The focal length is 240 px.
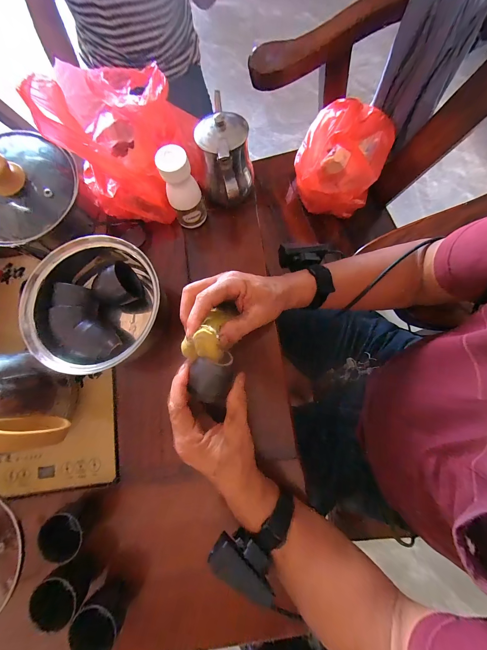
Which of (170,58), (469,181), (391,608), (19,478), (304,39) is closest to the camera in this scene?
(391,608)

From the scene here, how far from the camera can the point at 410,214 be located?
107.7 centimetres

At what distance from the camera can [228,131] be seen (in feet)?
1.017

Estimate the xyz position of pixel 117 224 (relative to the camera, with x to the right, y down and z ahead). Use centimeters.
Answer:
(-19.8, -15.7, 37.4)

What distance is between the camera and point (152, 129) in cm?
35.6

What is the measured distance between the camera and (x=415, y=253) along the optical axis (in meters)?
0.341

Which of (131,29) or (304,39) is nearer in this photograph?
(304,39)

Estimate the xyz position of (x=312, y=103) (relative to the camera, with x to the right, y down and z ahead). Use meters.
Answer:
(0.313, -0.999, 1.071)

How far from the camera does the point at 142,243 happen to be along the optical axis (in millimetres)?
393

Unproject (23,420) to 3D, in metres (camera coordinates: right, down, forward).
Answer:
(-0.243, 0.106, 0.263)

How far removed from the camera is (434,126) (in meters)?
0.545

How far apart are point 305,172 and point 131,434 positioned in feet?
2.259

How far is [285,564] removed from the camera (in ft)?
0.804

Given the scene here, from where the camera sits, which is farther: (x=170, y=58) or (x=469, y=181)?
(x=469, y=181)

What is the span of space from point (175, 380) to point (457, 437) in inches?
12.48

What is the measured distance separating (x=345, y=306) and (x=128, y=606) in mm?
488

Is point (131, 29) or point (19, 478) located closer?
point (19, 478)

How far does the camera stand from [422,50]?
1.565ft

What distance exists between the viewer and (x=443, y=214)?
41.4cm

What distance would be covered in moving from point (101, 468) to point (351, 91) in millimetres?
1756

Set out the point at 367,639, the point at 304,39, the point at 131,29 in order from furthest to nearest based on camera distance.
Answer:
the point at 131,29 → the point at 304,39 → the point at 367,639

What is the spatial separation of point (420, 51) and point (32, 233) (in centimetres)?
79.1

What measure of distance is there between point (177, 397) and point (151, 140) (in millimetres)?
376
